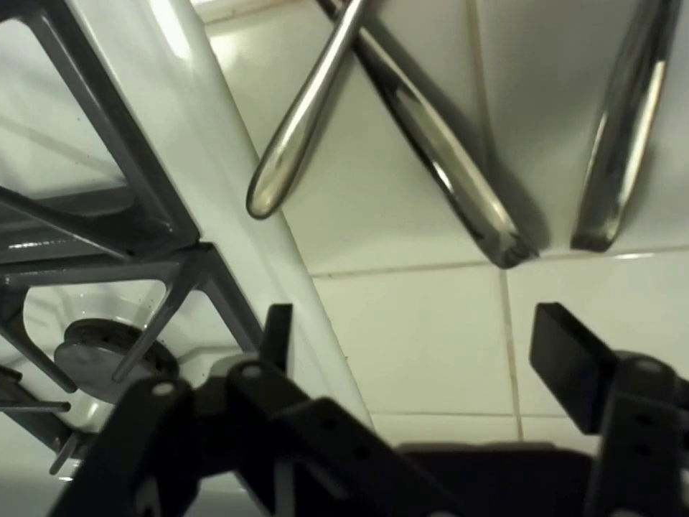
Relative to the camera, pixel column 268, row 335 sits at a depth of 14 centimeters.
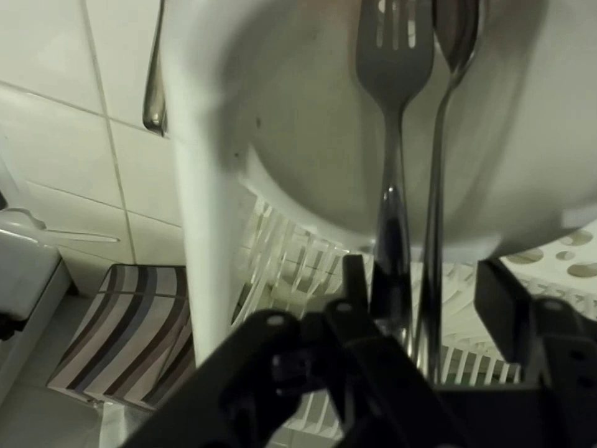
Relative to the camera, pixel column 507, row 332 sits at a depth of 13 centimeters.
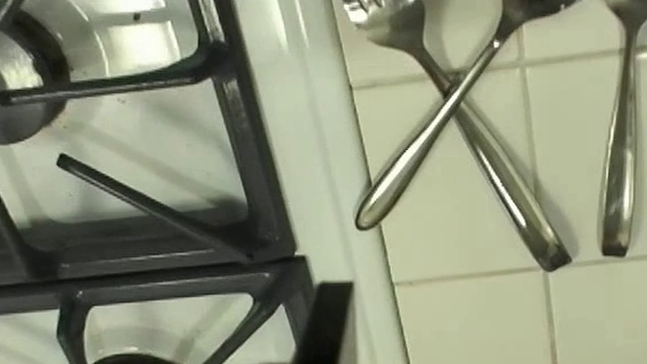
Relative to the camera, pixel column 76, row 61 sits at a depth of 44 centimeters.
